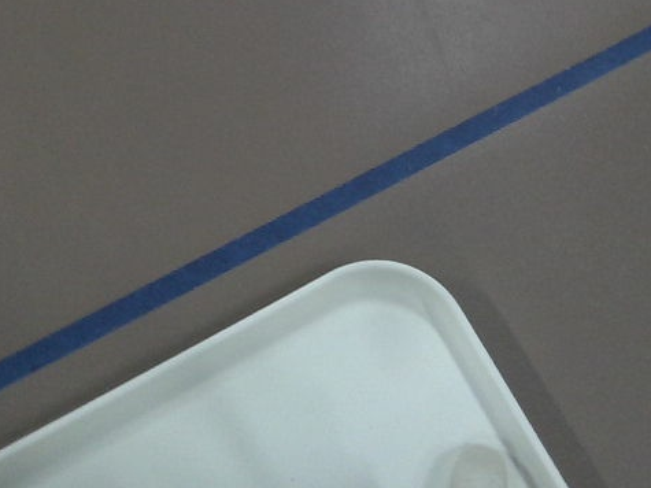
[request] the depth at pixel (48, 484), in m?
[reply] Somewhere near 0.221 metres.
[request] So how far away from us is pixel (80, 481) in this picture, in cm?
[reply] 22.1 centimetres.
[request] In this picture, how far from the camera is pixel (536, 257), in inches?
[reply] Depth: 9.2 inches.
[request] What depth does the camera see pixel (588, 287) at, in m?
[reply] Depth: 0.230 metres.
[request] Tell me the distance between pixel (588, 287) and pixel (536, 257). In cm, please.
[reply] Looks like 2.2 centimetres.
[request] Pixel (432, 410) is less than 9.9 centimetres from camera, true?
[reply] no
